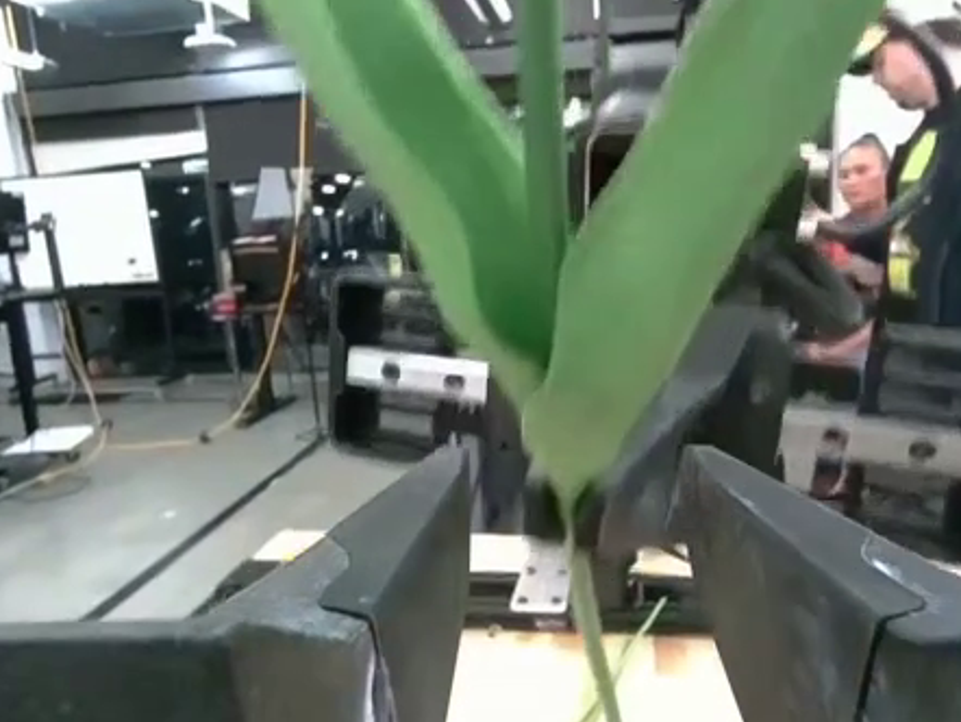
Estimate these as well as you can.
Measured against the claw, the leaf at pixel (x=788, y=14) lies right.
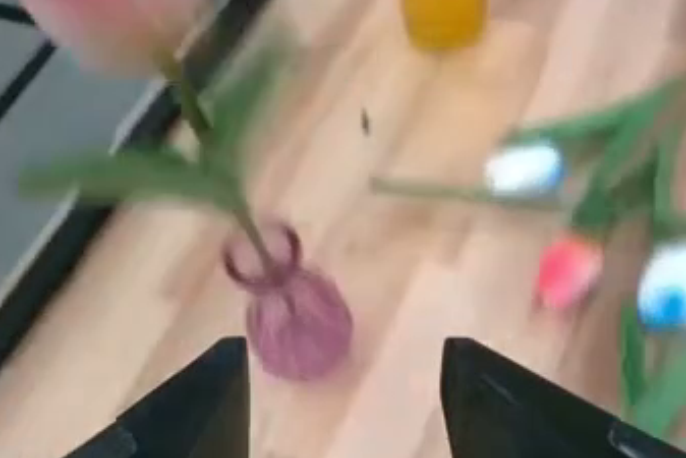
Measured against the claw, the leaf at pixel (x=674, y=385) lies right.
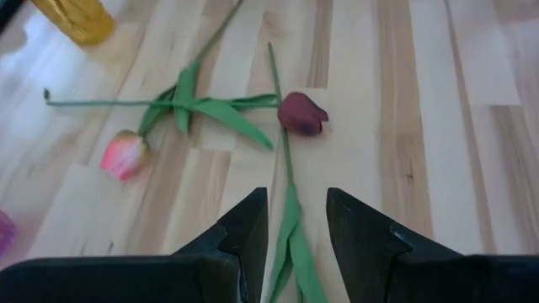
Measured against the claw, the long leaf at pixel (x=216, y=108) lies left.
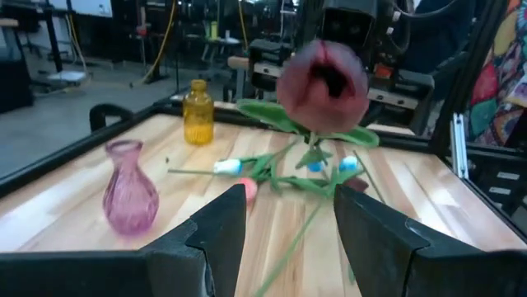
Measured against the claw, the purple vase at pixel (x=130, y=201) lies left.
